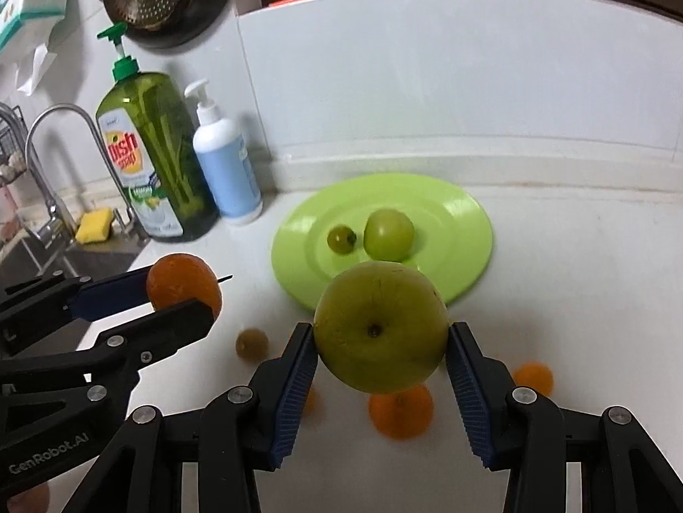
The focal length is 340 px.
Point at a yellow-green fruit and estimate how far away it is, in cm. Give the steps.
Position in the image: (381, 323)
Opposite edges: (313, 327), (448, 327)
Span in the image = 448 - 313 = 135 px
True span ~ 4.4 cm
Distance = focal length * true span / span in the image = 340 * 4.4 / 135 = 11.1 cm
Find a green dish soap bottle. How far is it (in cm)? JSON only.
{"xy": [145, 124], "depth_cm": 29.3}
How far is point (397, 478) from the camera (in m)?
0.176
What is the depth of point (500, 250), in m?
0.326
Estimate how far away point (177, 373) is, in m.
0.247
